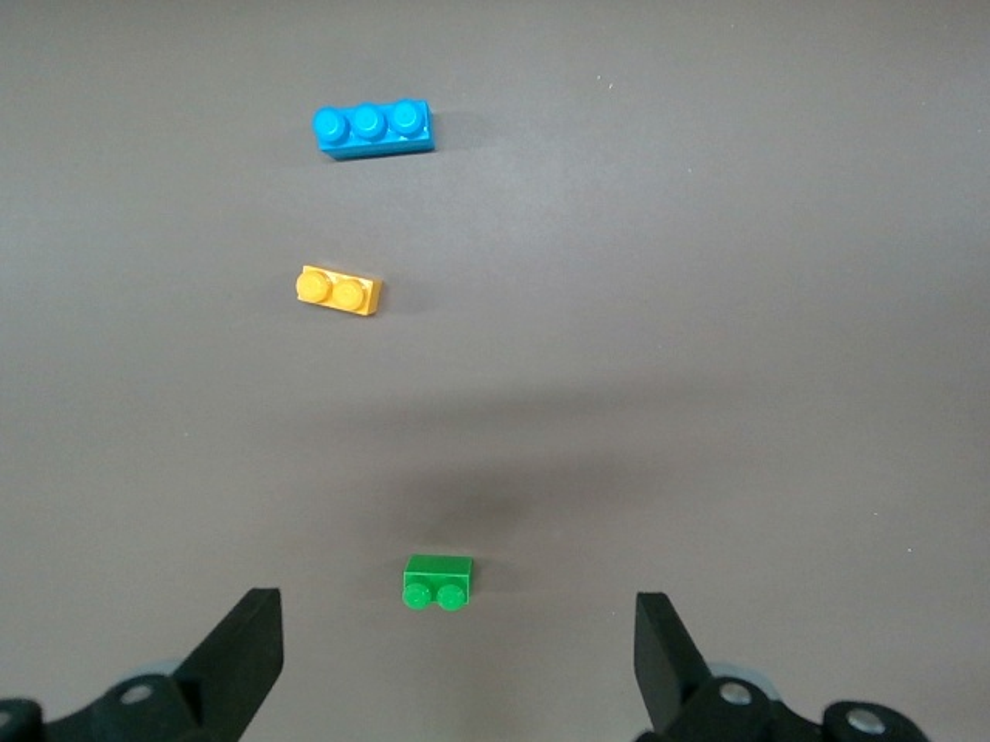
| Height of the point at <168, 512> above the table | 0 millimeters. |
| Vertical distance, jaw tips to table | 407 millimeters. |
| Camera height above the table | 558 millimeters. |
